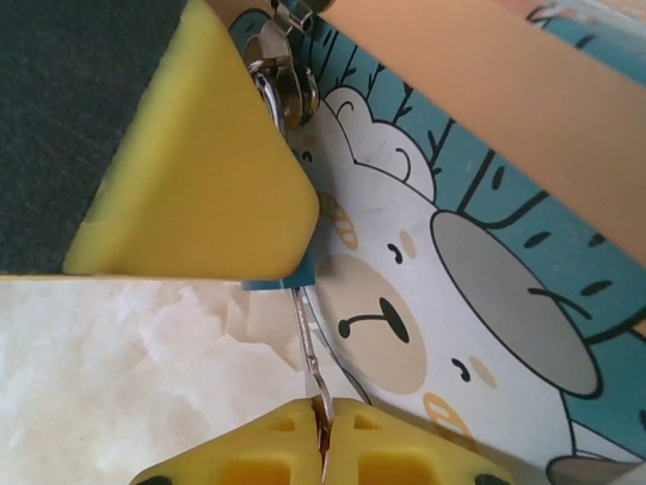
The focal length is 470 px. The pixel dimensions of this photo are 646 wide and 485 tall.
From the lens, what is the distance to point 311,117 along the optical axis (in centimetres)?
9.2

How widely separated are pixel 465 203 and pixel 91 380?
0.582 feet

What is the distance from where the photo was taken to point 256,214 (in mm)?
68

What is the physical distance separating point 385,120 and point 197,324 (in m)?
0.141

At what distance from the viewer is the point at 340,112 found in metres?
0.084

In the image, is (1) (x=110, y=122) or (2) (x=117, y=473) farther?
(2) (x=117, y=473)

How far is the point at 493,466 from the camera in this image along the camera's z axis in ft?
0.218

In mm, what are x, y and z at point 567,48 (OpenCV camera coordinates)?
(27, -21, 52)

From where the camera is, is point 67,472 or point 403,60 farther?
point 67,472

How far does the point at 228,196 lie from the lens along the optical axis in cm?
6.3

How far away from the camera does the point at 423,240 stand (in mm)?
75

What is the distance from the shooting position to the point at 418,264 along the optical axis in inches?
3.06

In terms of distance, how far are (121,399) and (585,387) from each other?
17.2 cm

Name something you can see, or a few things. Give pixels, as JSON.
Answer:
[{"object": "thin silver key", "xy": [309, 352]}, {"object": "padlock", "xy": [282, 281]}]

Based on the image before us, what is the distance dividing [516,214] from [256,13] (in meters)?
0.072

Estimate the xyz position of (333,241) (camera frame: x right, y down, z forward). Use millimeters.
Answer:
(2, 0, 95)

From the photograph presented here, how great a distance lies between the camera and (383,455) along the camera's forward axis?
7.1 centimetres

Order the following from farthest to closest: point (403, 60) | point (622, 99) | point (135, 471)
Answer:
point (135, 471) → point (403, 60) → point (622, 99)
